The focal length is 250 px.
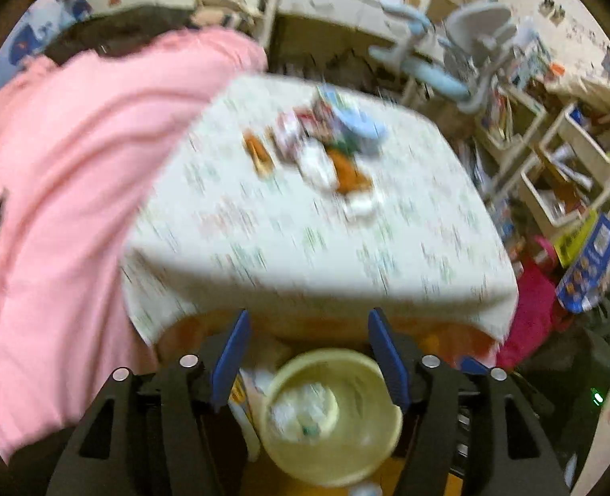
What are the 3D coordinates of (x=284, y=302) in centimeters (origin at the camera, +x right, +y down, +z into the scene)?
(-1.9, 4.9, 22.2)

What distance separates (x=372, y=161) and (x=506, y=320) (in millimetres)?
324

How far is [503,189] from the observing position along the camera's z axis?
72.9 cm

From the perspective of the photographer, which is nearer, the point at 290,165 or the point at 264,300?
the point at 264,300

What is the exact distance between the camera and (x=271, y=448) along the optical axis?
10.26 inches

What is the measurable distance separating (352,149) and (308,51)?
1.60m

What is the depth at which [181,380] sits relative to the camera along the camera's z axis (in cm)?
6.3

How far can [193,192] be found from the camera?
0.23 meters

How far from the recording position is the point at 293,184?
0.886 ft

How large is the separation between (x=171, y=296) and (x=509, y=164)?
44.08 inches

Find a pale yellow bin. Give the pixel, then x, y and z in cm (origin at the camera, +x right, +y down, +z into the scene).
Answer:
(329,414), at (5.4, 37.0, 45.9)

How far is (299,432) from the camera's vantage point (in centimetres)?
41.7

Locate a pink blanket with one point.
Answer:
(69, 181)

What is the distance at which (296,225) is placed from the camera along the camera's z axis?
236 millimetres

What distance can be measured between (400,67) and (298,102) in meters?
0.52

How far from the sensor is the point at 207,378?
6.9 cm

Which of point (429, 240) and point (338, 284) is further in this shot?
point (429, 240)

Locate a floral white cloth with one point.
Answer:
(309, 238)

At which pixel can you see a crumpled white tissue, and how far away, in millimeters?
[305, 406], 449 millimeters

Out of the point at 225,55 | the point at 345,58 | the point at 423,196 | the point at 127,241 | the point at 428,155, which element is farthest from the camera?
the point at 345,58

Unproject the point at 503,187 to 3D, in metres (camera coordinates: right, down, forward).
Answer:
(0.792, -0.242, 0.726)
